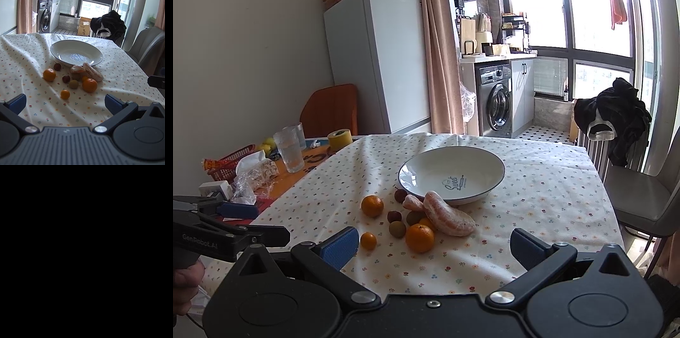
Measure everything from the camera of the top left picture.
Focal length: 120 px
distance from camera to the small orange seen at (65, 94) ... 306 millimetres
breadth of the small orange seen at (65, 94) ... 26 millimetres
